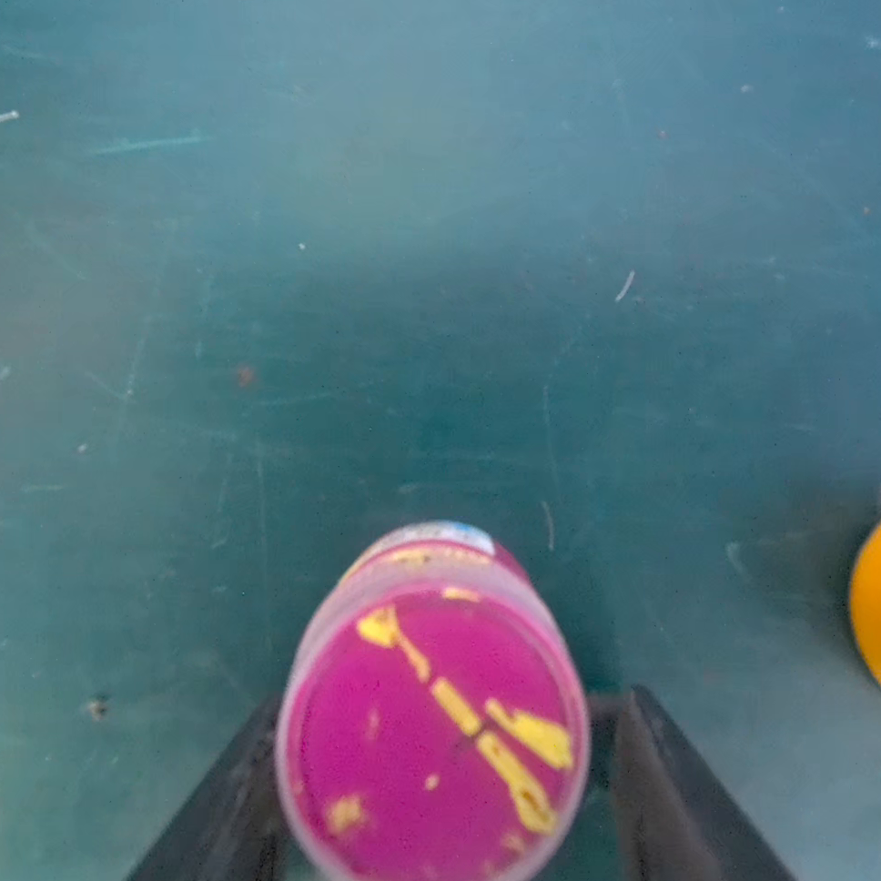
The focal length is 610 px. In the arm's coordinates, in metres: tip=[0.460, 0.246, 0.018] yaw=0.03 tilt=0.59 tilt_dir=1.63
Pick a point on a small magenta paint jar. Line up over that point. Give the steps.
Small magenta paint jar: pixel (434, 715)
Going straight down, the gripper lands at: (447, 736)
Gap right in the image: about 0.000 m
Gap up in the image: about 0.017 m
Image right, in the arm's axes = (cos(yaw), sin(yaw)) = (cos(0.03), sin(0.03)) = (1.000, 0.030)
Image up, in the arm's axes = (-sin(yaw), cos(yaw)) = (-0.030, 1.000)
Move = gap right * image right + gap up * image up = 0.000 * (1.000, 0.030) + 0.017 * (-0.030, 1.000) = (-0.001, 0.017) m
Target = tip + move = (0.460, 0.246) + (-0.001, 0.017) = (0.459, 0.263) m
Length of the move = sqrt((-0.001)^2 + 0.017^2) = 0.017 m
Lined up before the move (within 0.02 m)? 0.017 < 0.02, so yes
